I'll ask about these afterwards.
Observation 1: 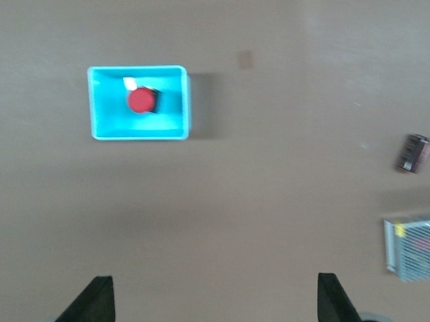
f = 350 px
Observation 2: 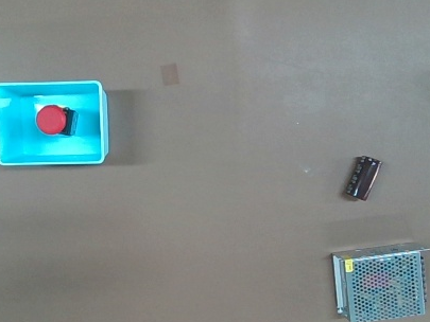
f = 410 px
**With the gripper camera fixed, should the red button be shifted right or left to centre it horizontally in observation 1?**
right

